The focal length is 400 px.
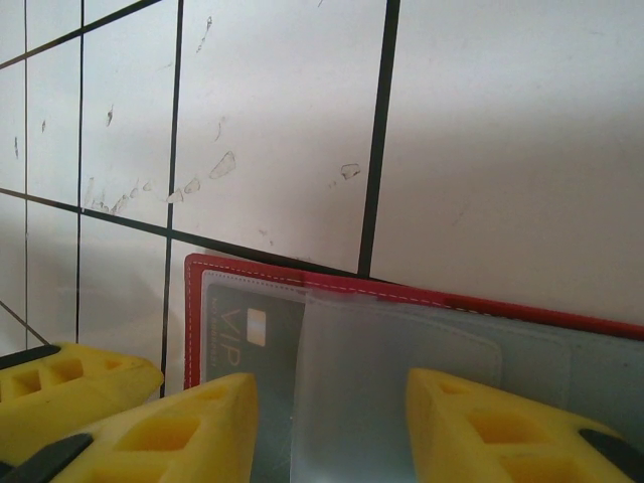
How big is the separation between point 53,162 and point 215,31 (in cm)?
17.5

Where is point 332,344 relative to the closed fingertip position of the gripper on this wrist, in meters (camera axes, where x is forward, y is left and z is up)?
(0.017, -0.001, 0.007)

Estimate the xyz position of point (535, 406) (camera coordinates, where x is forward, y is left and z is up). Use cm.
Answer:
(7.0, -3.8, -2.9)

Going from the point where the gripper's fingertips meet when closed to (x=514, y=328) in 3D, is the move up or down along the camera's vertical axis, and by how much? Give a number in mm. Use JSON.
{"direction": "up", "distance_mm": 17}

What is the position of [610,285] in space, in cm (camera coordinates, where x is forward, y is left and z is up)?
(7.5, -5.5, -0.7)

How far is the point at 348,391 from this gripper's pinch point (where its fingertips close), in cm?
1.6

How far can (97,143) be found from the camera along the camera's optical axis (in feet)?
0.699

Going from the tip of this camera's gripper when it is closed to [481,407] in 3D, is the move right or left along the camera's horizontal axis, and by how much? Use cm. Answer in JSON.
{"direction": "right", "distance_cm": 2.7}

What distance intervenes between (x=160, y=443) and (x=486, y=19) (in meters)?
0.110

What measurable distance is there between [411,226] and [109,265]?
0.576 feet

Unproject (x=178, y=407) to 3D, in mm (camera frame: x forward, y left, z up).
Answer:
(73, 27, -30)

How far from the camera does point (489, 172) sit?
8.8cm

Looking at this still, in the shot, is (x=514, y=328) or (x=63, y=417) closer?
(x=514, y=328)

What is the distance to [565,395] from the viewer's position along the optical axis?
7.8 cm

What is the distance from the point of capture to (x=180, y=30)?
0.525ft

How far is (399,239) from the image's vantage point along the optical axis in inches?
4.02

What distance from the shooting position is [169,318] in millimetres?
174

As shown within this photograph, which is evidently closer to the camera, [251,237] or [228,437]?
[228,437]

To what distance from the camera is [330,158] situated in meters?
0.115

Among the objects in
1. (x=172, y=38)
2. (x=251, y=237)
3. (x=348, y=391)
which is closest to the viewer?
(x=348, y=391)

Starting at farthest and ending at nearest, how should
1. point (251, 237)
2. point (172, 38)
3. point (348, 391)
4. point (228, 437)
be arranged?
point (172, 38) > point (251, 237) > point (348, 391) > point (228, 437)

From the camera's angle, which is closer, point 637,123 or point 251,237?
point 637,123

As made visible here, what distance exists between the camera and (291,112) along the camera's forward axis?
0.407 ft

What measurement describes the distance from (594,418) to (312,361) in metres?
0.067

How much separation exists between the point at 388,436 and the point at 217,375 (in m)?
0.067

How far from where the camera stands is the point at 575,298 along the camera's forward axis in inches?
3.08
